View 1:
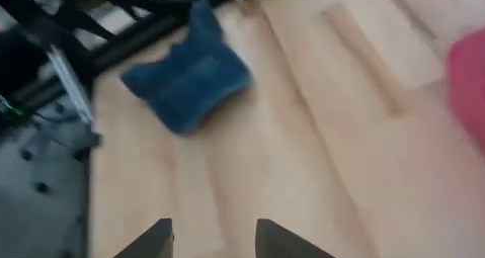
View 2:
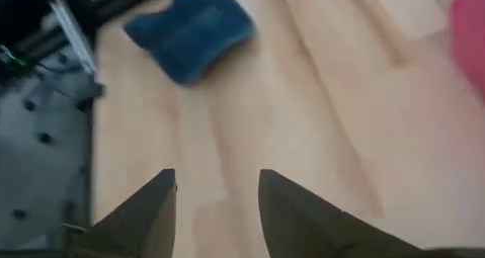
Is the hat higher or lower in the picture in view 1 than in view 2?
lower
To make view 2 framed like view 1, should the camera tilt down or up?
up
